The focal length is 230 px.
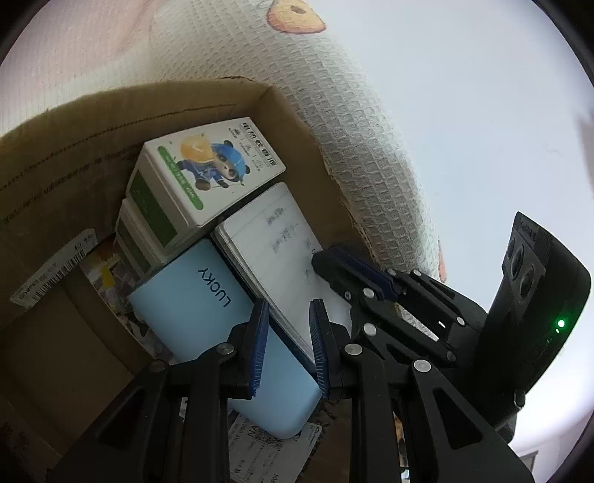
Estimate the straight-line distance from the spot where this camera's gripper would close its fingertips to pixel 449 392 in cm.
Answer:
9.7

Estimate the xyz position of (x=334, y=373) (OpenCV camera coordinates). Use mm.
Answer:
(14, 43, 67)

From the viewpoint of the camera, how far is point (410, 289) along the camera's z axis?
4.79 inches

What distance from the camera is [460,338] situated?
0.279ft

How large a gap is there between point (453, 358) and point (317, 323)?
0.070 metres

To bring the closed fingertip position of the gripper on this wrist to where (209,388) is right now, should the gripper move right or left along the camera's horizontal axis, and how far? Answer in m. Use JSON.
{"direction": "left", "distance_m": 0.025}

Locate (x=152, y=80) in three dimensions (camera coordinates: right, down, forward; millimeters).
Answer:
(-149, -177, 158)

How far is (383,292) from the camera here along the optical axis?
0.133 m

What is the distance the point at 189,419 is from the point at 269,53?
0.616 feet

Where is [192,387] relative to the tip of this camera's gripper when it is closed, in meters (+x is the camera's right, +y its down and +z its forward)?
(-0.030, 0.008, -0.076)

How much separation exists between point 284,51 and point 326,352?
6.67 inches

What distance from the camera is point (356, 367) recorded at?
6.7 cm

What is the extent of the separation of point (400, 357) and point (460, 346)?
1.28 inches

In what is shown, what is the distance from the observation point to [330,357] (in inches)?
2.93

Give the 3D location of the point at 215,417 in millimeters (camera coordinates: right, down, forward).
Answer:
(-20, 46, 46)

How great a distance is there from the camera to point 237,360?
0.234ft

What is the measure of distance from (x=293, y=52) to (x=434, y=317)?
183 millimetres

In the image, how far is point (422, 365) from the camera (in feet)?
0.203

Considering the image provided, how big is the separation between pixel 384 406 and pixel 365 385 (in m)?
0.010

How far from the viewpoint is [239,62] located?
4.78 inches

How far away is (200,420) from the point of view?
4.4 centimetres
